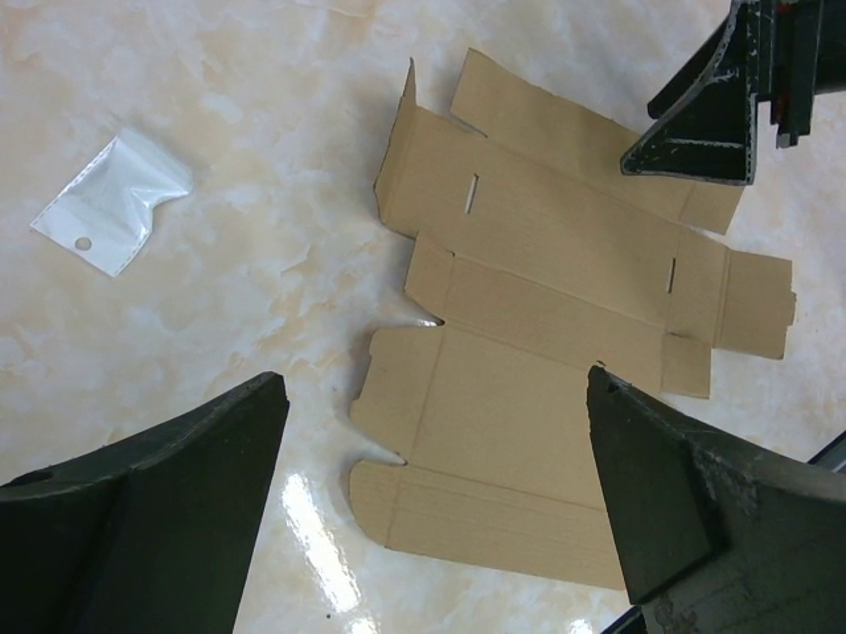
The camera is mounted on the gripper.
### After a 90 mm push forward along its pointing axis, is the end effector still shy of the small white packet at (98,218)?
yes

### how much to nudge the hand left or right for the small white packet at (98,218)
184 mm to the left

